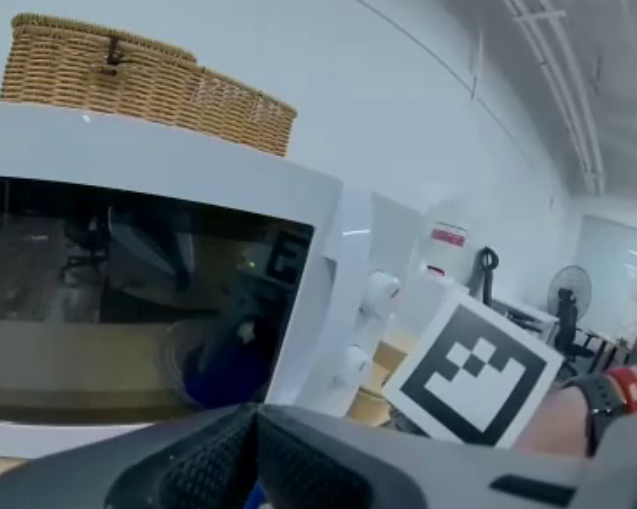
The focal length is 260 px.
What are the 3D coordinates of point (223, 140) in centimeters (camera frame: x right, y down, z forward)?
(-4.9, -6.3, 13.1)

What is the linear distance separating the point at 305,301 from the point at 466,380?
11.9cm

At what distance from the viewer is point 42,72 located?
11.6 centimetres

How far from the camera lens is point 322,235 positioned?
0.19 m

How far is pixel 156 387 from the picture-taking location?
0.477 feet

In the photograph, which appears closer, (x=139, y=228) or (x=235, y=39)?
(x=139, y=228)

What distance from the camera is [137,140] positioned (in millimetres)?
105

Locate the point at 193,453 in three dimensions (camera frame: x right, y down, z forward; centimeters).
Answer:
(-3.3, 5.7, 5.8)

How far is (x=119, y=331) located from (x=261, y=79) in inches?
45.46

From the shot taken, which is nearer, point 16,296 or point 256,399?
point 16,296

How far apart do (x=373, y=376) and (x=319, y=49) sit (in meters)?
1.33

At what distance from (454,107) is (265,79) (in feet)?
4.44

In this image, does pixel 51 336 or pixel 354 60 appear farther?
pixel 354 60

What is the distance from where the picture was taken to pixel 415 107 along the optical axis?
1.47m

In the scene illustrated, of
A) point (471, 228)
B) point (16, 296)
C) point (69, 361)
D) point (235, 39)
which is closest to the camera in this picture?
point (16, 296)

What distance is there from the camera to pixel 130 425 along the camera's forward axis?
0.447 ft

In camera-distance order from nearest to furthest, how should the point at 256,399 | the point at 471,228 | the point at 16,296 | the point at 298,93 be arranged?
the point at 16,296, the point at 256,399, the point at 298,93, the point at 471,228

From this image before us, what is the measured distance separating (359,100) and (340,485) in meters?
1.47

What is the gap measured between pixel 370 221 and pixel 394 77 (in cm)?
154.0

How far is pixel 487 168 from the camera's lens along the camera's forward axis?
202.1 centimetres

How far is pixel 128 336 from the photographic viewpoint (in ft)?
0.42

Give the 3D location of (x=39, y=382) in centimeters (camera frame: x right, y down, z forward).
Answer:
(-16.7, 7.9, 9.4)

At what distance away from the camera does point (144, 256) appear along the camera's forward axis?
0.12 m
